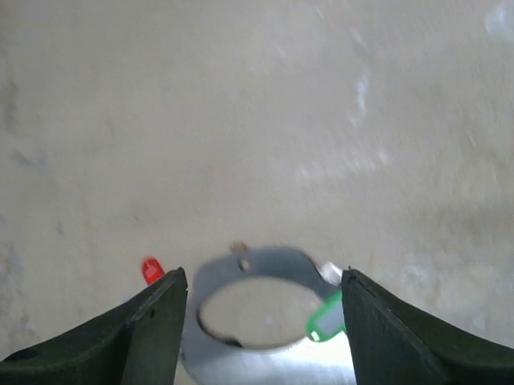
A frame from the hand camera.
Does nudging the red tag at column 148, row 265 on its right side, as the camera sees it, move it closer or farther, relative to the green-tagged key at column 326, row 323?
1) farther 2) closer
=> 1)
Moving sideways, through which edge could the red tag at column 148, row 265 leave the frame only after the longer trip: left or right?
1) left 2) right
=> 2)
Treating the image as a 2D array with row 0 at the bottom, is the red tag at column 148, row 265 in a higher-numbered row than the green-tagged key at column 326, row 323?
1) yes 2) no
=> 1)
